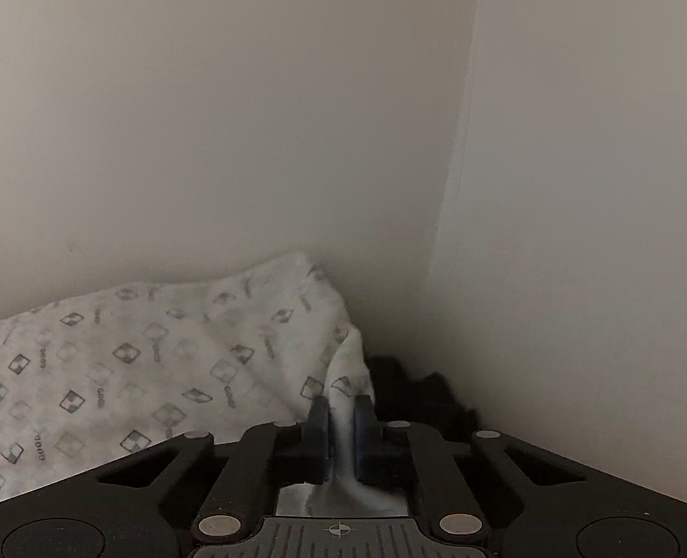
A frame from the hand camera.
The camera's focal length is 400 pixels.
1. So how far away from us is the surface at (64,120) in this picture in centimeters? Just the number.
13.8
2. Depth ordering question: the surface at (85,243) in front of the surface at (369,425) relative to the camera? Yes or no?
no
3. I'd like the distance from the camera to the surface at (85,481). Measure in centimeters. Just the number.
5.7
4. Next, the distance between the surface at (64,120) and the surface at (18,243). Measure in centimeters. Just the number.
6.7
